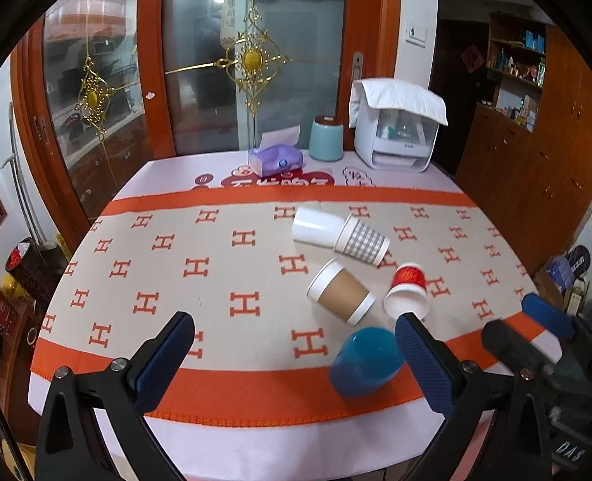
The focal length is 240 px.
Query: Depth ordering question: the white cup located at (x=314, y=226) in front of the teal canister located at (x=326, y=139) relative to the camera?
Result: Yes
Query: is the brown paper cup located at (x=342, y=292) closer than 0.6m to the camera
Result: Yes
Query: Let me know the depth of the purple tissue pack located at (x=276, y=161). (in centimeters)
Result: 62.9cm
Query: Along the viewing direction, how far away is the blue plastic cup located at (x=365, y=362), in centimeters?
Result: 19.8cm
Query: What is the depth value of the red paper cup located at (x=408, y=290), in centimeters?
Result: 30.2cm
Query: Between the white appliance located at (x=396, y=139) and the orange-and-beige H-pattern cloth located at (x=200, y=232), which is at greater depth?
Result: The white appliance
